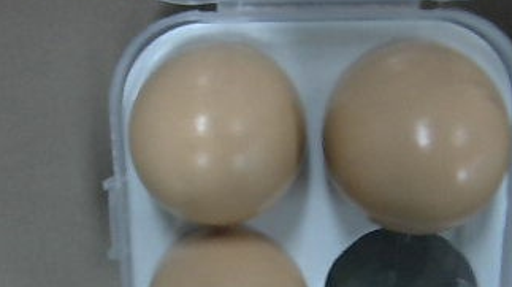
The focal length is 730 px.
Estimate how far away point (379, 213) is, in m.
0.166
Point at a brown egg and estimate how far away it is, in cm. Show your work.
Location: (419, 132)
Edges: (350, 68), (485, 203)
Apparent size = √((485 - 350)² + (203 - 68)²) = 191 px
Physical size ≈ 4.4 cm
Depth = focal length · physical size / apparent size = 730 · 4.4 / 191 = 16.8 cm
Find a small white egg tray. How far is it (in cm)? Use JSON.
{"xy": [313, 222], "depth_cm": 19.1}
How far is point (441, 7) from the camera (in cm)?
20.0
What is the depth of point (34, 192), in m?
0.222
